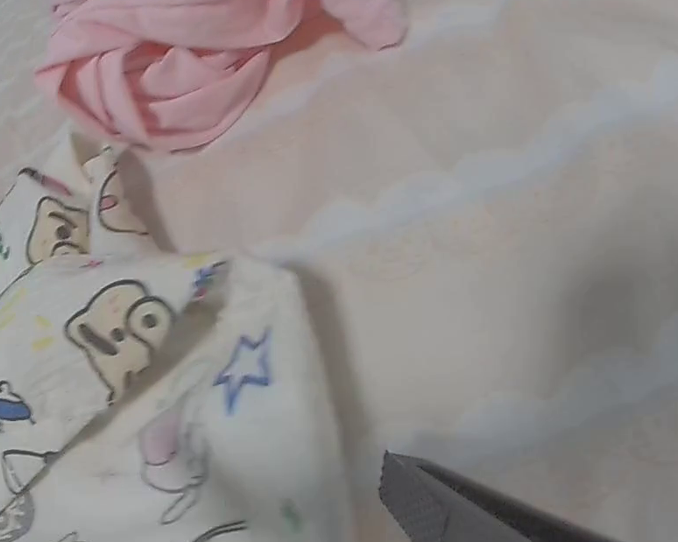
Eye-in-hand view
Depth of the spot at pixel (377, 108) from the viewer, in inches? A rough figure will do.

7 in

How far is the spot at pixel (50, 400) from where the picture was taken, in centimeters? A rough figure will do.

13 cm

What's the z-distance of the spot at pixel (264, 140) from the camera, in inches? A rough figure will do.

8 in

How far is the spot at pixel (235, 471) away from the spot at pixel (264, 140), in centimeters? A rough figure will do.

14 cm

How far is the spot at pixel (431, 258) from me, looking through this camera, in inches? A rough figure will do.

6 in

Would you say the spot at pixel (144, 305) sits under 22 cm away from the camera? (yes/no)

yes

